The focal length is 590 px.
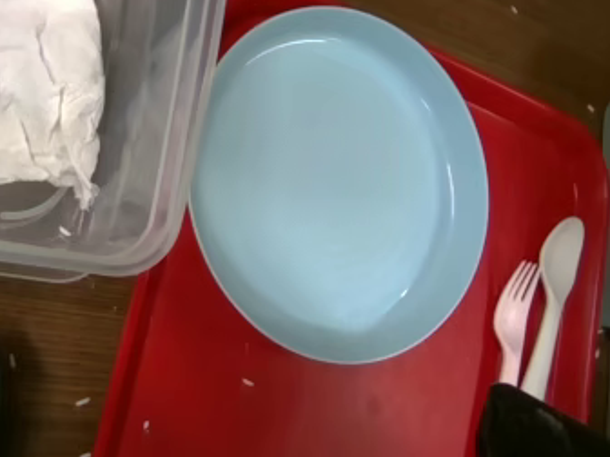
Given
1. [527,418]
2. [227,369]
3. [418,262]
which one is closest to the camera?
[527,418]

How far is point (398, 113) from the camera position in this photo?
35.2 centimetres

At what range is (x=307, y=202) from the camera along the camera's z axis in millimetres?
319

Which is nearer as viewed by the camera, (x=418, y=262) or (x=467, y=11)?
(x=418, y=262)

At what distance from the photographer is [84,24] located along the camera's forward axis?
0.759ft

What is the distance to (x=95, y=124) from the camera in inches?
9.25

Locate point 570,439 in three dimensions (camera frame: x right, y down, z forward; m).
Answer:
(0.032, 0.026, 0.081)

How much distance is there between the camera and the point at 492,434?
0.324 ft

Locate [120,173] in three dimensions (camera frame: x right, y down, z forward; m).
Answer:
(-0.080, -0.024, 0.248)

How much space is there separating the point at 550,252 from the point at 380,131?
0.142 m

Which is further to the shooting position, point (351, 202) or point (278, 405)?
point (351, 202)

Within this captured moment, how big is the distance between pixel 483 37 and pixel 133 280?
0.277m

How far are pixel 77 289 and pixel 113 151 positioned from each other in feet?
0.214

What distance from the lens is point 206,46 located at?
185 millimetres

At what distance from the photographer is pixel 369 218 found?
0.338 metres

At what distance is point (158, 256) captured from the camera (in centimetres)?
17.5

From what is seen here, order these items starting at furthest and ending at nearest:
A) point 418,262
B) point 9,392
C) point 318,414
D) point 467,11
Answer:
point 467,11 → point 418,262 → point 318,414 → point 9,392

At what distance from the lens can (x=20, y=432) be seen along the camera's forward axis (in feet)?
0.789

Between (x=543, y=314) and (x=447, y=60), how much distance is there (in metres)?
0.168

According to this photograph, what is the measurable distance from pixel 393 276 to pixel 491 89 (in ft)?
0.442

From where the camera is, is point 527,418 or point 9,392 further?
point 9,392

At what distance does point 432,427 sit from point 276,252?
14.0cm

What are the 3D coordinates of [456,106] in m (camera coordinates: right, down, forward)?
(0.084, -0.070, 0.354)
